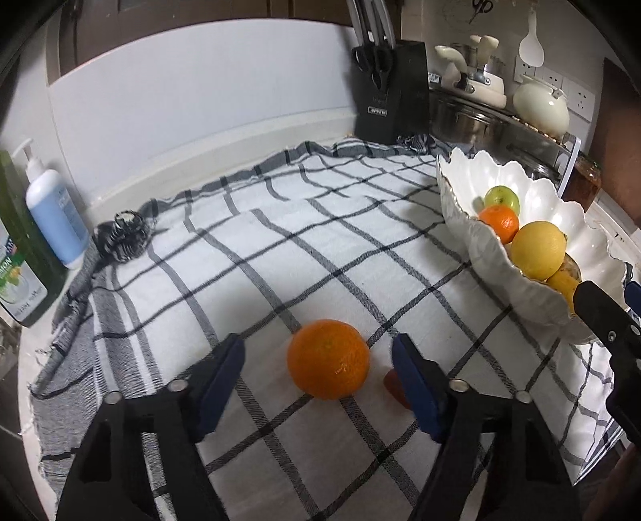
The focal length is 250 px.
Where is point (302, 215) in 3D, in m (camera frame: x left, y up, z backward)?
(0.016, 0.060, -0.252)

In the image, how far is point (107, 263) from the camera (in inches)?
7.55

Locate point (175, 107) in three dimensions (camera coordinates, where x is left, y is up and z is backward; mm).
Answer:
(197, 229, -242)

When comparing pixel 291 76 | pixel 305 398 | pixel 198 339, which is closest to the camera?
pixel 305 398

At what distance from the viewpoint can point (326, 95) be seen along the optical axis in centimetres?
37.9

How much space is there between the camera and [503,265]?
13.0 centimetres

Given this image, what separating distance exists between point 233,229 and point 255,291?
0.08 meters

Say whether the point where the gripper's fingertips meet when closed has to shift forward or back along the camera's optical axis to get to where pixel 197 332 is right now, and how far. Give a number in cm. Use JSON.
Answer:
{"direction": "forward", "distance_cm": 3.0}

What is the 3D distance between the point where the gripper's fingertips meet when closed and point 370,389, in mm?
49

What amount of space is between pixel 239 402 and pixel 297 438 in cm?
4.1

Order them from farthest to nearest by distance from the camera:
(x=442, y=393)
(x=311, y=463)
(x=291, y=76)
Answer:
1. (x=291, y=76)
2. (x=311, y=463)
3. (x=442, y=393)

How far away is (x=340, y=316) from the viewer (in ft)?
0.56

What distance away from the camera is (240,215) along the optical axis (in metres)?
0.25

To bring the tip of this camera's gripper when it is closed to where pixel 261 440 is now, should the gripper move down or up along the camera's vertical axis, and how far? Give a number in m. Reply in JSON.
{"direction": "down", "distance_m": 0.060}

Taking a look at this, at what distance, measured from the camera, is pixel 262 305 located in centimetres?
17.8

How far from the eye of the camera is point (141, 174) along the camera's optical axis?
26.2 centimetres

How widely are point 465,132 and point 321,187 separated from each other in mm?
421

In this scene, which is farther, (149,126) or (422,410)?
(149,126)

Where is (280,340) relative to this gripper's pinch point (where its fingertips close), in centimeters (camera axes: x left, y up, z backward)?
(2.4, -1.1, -2.8)

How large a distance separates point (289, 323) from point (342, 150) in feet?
0.98

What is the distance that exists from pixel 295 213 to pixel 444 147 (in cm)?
34.7

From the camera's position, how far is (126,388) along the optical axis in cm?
12.3

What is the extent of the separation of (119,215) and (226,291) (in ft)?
0.57

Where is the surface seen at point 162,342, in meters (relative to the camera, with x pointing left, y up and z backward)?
(0.115, -0.053, -0.152)

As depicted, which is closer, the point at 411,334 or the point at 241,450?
the point at 241,450

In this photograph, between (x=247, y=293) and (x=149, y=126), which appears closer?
(x=247, y=293)

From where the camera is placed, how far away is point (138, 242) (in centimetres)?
21.8
